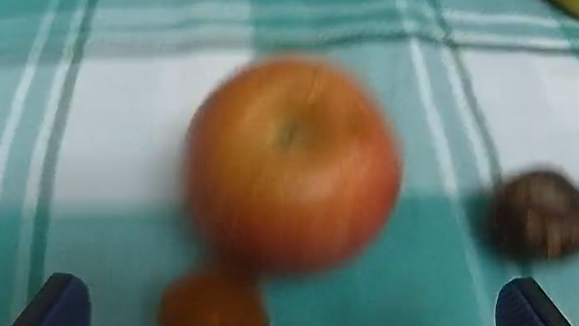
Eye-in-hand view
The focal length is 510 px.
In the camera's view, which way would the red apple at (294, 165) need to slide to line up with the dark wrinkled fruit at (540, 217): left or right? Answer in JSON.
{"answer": "right"}
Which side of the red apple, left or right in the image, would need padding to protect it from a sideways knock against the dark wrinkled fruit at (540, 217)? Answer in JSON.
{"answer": "right"}
